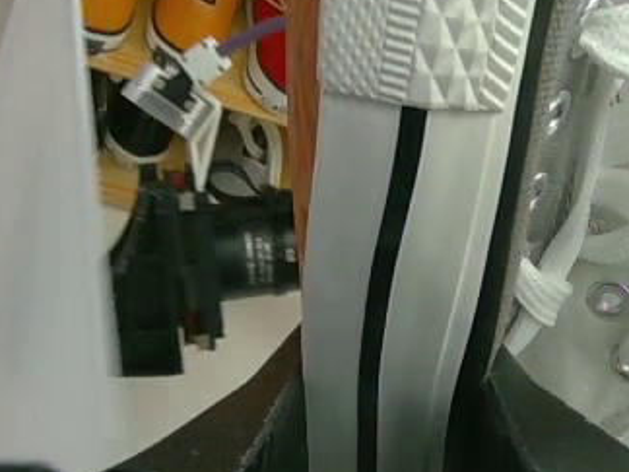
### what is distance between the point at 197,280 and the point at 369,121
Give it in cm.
About 32.3 centimetres, straight-line.

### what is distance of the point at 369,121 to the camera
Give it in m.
I'd say 0.096 metres.

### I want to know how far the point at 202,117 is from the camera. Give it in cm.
41.6 centimetres, roughly.

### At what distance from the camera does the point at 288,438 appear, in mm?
I'd say 90 millimetres.

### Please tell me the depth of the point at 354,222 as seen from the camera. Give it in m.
Depth: 0.102 metres.

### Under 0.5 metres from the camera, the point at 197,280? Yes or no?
Yes.

